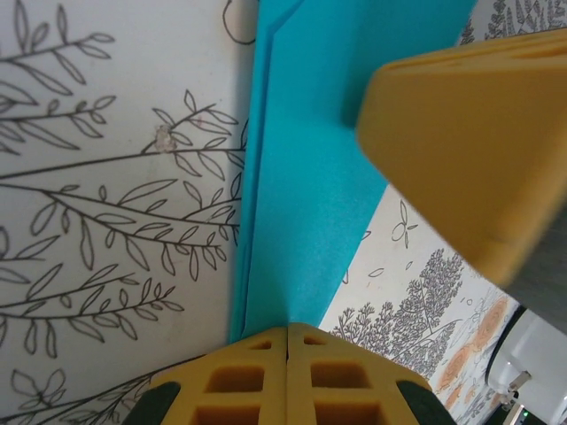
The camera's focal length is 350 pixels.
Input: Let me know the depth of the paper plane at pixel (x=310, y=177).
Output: About 78mm
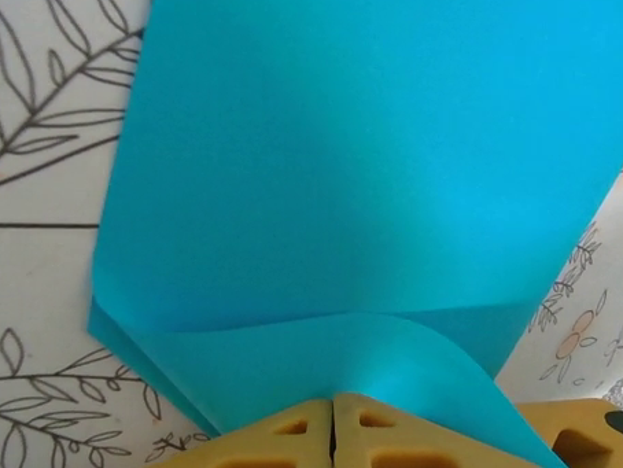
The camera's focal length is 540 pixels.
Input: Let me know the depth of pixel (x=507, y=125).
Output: About 86mm
